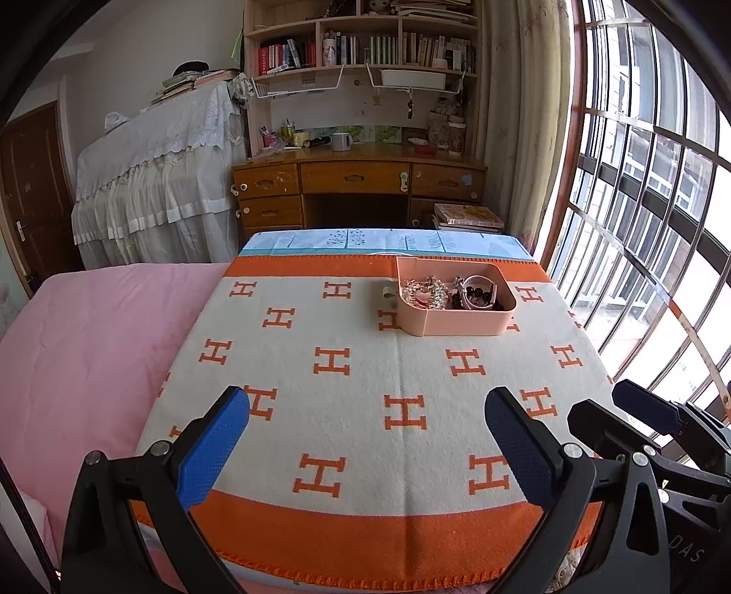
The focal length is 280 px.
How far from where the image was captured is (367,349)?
1.211 feet

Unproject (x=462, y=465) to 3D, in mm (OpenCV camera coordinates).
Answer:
(102, 160, 244)

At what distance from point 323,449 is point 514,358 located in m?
0.276

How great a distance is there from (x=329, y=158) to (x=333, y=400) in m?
1.105

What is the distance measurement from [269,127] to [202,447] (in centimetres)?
178.1

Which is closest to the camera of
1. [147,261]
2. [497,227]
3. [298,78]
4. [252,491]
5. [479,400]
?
[252,491]

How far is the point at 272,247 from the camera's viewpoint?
593 millimetres

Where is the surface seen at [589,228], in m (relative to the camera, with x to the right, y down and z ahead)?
(0.809, -0.294, 0.736)

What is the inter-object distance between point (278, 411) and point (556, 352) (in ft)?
1.297

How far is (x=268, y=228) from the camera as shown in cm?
132.7

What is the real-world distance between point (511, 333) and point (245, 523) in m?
0.423

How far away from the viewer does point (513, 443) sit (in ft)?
0.268

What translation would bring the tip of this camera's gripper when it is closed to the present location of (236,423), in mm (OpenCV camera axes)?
(-50, 10, -34)

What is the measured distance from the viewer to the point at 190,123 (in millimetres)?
1002

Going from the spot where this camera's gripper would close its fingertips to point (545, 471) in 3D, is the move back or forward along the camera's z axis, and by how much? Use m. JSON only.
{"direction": "back", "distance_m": 0.071}

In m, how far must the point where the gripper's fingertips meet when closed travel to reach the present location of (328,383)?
0.211

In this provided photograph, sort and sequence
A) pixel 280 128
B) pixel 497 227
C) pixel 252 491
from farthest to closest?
pixel 280 128 → pixel 497 227 → pixel 252 491

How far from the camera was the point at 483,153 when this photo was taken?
1.104 metres

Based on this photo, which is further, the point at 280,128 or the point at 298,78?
the point at 280,128

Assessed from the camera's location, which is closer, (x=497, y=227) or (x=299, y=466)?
(x=299, y=466)

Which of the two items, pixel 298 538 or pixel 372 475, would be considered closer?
pixel 298 538

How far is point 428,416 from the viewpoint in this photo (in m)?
0.292

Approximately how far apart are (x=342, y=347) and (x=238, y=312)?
7.59 inches

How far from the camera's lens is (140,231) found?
3.867 ft

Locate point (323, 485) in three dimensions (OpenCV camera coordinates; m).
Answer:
(-0.040, 0.171, 0.235)

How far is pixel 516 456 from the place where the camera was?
0.078 m

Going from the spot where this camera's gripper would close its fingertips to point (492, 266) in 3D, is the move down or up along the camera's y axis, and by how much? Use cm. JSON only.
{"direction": "up", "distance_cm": 10.9}
